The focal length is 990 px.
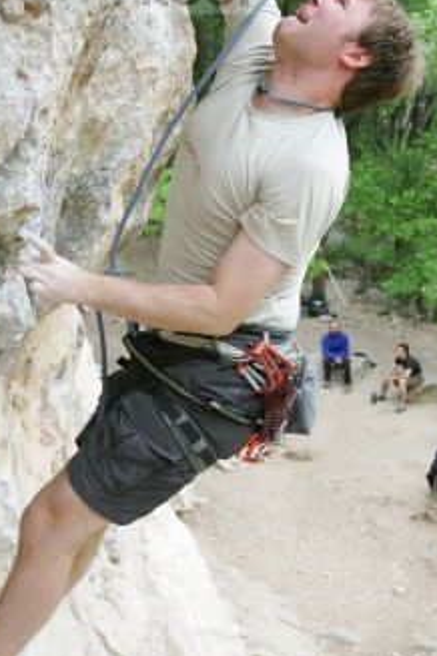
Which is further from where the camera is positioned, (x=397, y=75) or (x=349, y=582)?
(x=349, y=582)

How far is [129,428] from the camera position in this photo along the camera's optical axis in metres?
3.14

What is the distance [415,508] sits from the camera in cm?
1260

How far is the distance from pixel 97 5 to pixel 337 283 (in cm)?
1665

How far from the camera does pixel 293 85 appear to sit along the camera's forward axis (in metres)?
3.06

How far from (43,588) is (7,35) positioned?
1.66 metres

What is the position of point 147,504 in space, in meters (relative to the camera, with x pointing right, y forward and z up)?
(-0.23, 3.14, -0.56)

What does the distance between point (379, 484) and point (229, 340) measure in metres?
10.4

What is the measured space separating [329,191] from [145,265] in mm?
15294

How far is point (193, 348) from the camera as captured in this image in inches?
126

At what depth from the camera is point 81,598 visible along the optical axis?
539 centimetres

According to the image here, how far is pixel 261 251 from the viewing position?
2.87 metres

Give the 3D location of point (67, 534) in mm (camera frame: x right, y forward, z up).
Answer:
(-477, 3091, -649)

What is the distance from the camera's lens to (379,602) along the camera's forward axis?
11026 millimetres

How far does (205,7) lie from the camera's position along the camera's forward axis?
12669mm

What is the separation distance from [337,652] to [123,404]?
7705 millimetres

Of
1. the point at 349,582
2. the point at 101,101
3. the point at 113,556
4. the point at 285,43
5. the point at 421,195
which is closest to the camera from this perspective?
the point at 285,43

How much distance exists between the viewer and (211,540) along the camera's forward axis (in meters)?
11.7

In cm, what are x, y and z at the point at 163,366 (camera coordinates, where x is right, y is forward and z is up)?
(-18, 322, -12)

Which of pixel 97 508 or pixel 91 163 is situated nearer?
pixel 97 508

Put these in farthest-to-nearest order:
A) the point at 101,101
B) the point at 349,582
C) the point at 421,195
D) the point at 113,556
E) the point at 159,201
1. the point at 421,195
2. the point at 159,201
3. the point at 349,582
4. the point at 113,556
5. the point at 101,101

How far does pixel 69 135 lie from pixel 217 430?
124 centimetres
